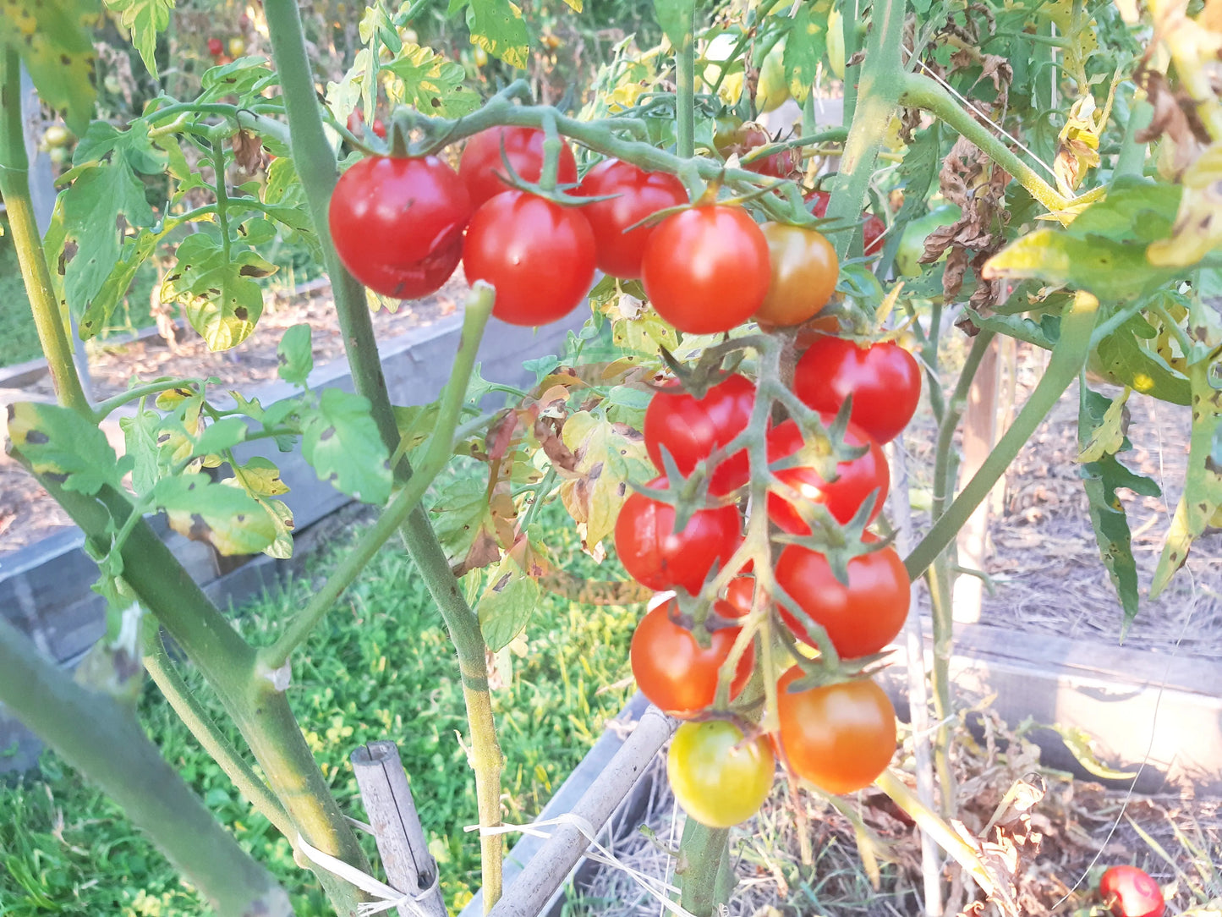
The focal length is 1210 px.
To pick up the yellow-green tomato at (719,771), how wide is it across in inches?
0.9 in
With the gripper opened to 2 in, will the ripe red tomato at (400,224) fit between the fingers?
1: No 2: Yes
2: Yes
